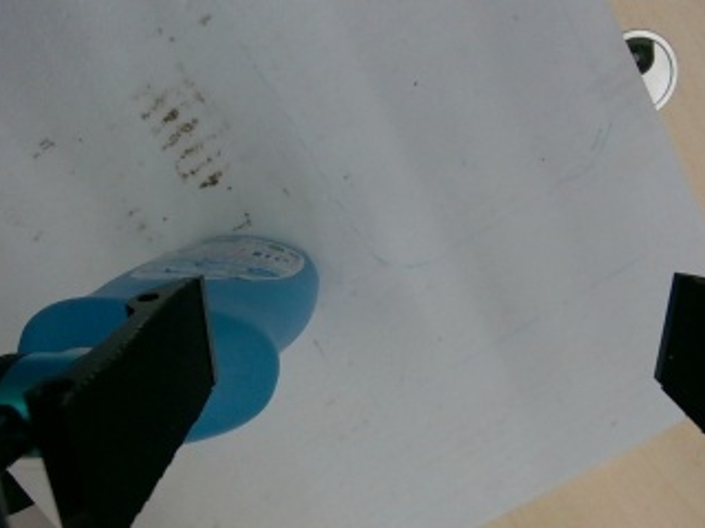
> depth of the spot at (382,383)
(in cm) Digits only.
33.2
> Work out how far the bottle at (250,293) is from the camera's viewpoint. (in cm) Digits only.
20.3
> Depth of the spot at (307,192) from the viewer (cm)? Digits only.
30.9
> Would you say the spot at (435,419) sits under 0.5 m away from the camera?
yes
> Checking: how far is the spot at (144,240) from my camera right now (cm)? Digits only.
31.9
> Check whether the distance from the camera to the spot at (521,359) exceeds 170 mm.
yes
